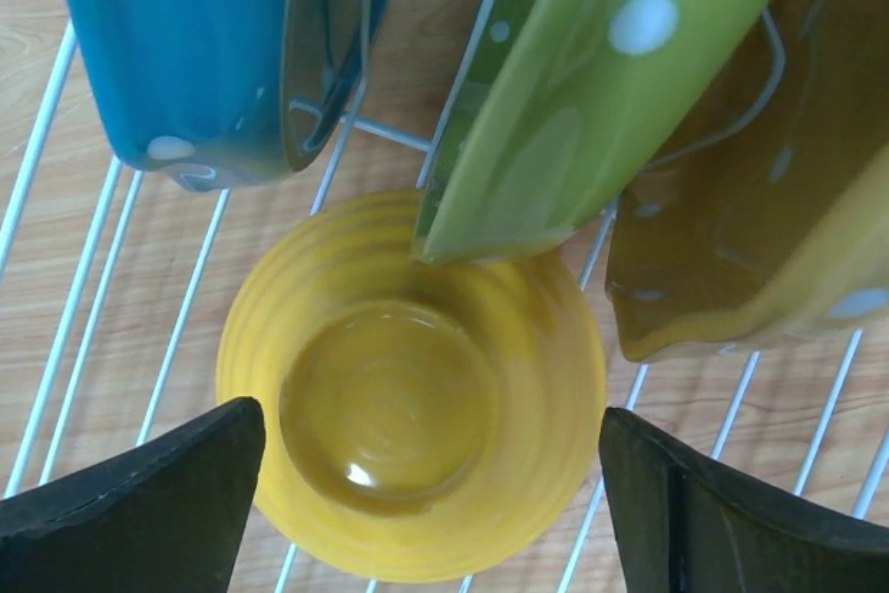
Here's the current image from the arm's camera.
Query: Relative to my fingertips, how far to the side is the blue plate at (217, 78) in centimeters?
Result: 2.8 centimetres to the left
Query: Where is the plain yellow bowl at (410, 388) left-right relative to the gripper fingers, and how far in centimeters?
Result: 0.4 centimetres to the left
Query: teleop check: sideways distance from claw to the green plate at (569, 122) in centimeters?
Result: 2.0 centimetres to the right
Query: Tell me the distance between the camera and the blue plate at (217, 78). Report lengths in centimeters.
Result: 8.7 centimetres
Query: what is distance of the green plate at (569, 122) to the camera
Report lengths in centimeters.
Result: 7.2 centimetres
